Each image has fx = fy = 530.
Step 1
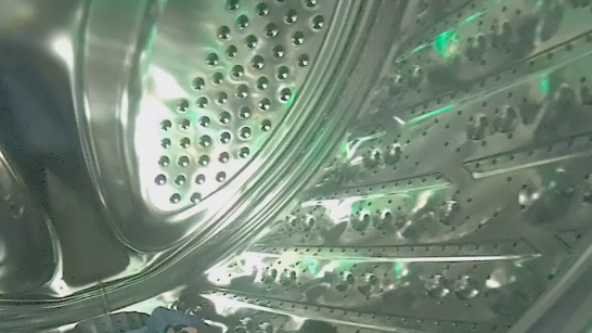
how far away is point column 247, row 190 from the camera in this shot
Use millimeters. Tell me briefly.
Estimated at 371 millimetres.
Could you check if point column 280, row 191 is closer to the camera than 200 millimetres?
no
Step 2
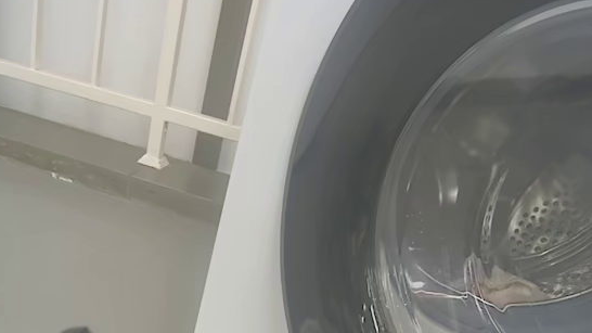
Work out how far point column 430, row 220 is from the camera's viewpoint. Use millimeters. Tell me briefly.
Point column 430, row 220 sits about 547 millimetres away.
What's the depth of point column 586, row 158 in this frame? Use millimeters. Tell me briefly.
Close to 520 millimetres.
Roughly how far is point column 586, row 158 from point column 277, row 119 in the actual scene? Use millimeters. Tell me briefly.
I get 279 millimetres.
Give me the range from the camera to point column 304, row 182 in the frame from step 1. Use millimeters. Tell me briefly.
That's 357 millimetres.
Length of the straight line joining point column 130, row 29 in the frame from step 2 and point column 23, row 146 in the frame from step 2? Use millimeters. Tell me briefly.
Close to 435 millimetres.
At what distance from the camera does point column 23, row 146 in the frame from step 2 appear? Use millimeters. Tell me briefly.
Estimated at 1355 millimetres.
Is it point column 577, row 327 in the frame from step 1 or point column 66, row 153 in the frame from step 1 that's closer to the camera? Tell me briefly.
The nearer one is point column 577, row 327 in the frame from step 1.
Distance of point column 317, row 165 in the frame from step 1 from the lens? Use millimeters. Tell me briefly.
I'd estimate 356 millimetres.
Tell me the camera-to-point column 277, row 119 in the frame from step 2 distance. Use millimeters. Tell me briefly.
Roughly 520 millimetres from the viewpoint.
